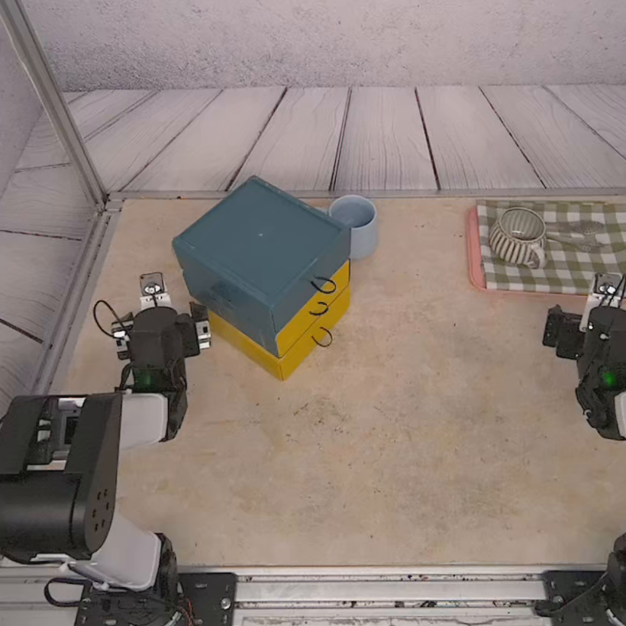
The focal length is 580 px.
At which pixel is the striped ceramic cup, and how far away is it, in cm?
(518, 234), 114.2 cm
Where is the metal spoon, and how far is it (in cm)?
(588, 236), 115.3 cm
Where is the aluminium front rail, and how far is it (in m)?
(273, 608), 0.757 m
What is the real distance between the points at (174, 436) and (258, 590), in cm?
24.1
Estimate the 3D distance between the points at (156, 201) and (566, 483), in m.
0.943
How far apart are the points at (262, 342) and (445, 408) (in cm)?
31.2
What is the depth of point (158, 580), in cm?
64.6
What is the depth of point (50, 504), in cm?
44.8
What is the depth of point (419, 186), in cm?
127.1
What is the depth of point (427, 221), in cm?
119.0
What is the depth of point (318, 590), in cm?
76.1
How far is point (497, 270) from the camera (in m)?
1.090
